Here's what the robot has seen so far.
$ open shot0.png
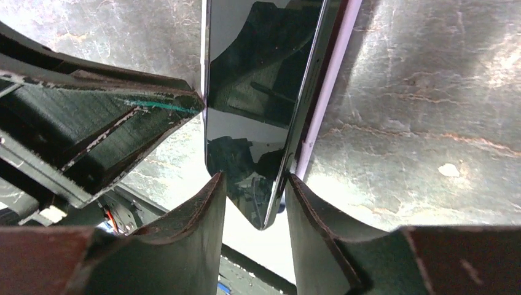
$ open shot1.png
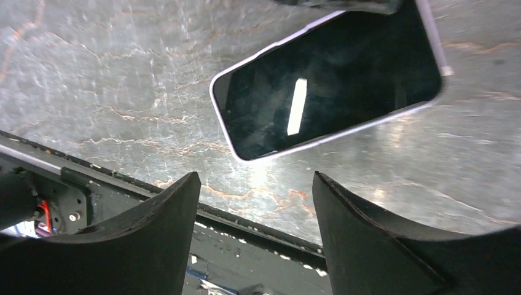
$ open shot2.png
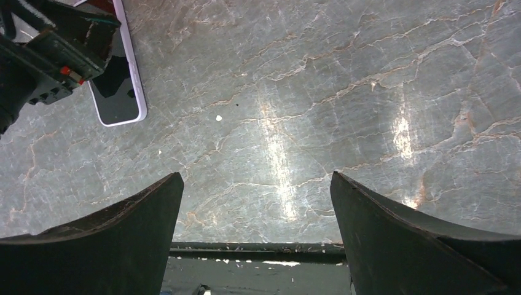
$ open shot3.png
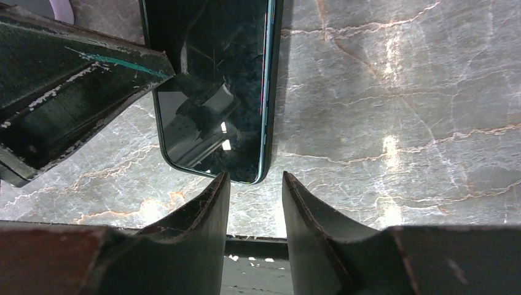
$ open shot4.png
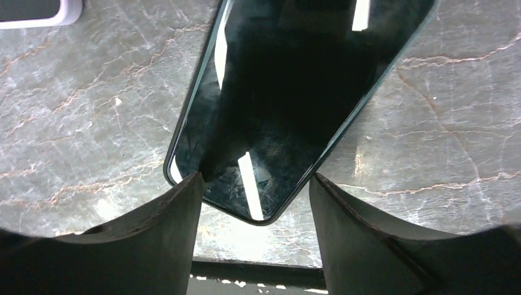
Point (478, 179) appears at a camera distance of 139 mm.
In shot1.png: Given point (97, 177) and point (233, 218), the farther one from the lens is point (97, 177).
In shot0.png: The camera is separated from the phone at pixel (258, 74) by 137 mm.
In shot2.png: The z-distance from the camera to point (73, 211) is 429 mm.
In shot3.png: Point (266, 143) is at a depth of 161 mm.
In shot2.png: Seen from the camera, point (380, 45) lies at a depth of 221 mm.
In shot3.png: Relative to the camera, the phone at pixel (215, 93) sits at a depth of 153 mm.
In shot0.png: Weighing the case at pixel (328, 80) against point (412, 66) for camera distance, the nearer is point (412, 66).
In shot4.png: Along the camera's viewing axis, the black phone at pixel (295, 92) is 126 mm out.
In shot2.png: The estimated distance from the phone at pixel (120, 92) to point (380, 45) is 290 mm.
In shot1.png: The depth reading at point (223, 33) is 207 mm.
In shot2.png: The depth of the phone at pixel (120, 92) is 321 mm.
